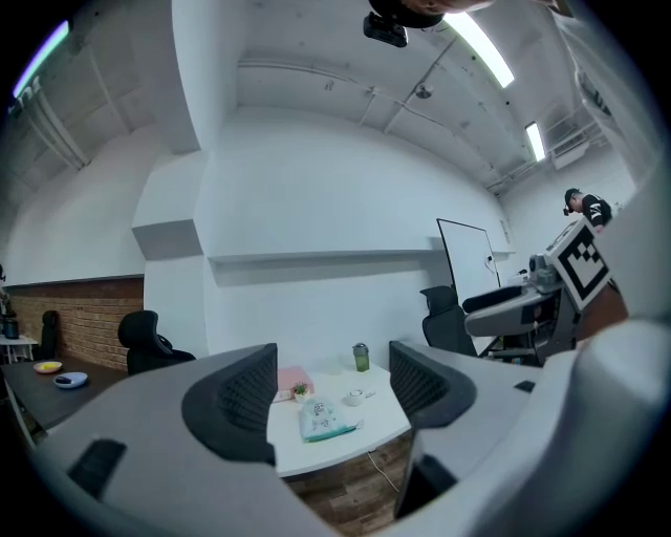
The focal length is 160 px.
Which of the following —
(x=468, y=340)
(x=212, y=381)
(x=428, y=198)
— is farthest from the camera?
(x=428, y=198)

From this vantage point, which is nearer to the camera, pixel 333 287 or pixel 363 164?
pixel 333 287

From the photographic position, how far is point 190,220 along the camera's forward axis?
0.579 metres

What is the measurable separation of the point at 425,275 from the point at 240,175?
171.8 centimetres

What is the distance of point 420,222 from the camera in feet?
4.242

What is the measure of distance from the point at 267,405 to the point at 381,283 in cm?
120.8

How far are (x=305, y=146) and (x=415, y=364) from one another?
1491mm

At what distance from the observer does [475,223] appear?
175.9 centimetres

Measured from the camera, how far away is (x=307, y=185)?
1.011 meters

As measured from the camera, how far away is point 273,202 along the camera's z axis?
35.52 inches

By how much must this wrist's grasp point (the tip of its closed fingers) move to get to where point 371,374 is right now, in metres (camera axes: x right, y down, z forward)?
(0.187, 0.514, 0.610)

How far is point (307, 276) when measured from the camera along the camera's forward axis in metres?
1.038

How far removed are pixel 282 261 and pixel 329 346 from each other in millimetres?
639

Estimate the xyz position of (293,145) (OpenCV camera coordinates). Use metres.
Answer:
(-0.331, -0.979, 1.068)

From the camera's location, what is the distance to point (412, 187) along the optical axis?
4.596 ft

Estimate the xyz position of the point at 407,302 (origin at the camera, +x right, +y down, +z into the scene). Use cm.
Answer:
(61.8, 30.5, 125.0)

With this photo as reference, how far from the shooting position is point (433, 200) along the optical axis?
1.471m

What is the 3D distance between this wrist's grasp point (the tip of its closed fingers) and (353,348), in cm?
82.9

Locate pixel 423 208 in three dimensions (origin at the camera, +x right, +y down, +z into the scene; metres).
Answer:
(0.861, -0.569, 1.366)

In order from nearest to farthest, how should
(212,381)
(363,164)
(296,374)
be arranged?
(212,381) → (296,374) → (363,164)

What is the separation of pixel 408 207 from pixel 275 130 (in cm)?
134.4

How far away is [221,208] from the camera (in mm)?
793

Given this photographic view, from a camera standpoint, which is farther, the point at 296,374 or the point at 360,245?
the point at 360,245

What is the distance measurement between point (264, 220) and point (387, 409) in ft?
3.509

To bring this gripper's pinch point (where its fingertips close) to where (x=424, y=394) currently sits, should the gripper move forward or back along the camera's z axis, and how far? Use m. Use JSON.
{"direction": "back", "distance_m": 0.056}

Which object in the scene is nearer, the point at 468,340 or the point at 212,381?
the point at 212,381

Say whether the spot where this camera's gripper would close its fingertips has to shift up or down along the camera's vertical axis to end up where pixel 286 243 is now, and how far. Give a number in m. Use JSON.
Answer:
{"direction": "up", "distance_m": 0.184}
